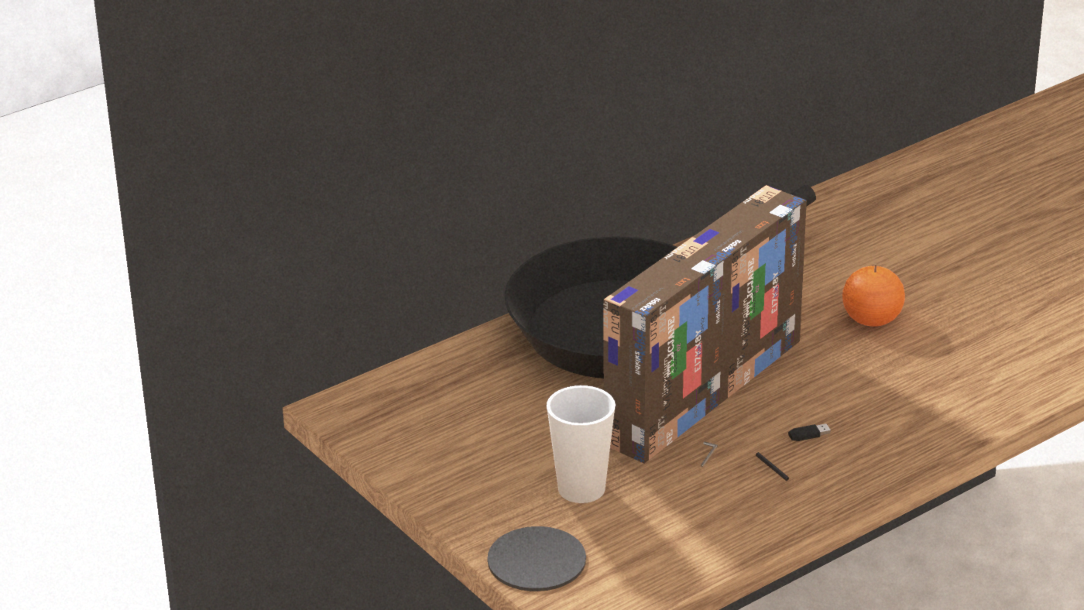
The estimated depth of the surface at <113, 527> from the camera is 396 centimetres.
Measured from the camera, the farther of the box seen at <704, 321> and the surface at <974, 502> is the surface at <974, 502>.
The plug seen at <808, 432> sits 255 centimetres from the camera.
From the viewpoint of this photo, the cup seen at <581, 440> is 241 centimetres away.
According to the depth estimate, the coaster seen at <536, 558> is 239 centimetres from the camera.
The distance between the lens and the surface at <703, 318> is 251 centimetres.
